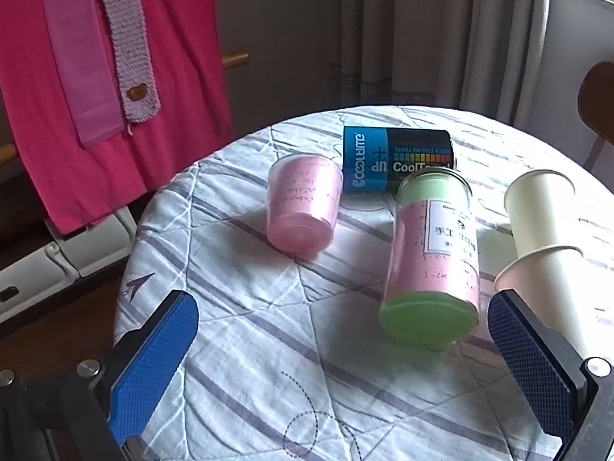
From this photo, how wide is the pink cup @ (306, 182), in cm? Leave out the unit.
5.8
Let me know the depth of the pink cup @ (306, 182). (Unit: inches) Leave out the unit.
11.3
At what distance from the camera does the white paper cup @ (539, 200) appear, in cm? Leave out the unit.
26.1
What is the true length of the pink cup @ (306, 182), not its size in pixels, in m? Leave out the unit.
0.088
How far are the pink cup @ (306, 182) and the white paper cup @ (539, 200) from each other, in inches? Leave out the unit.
7.8
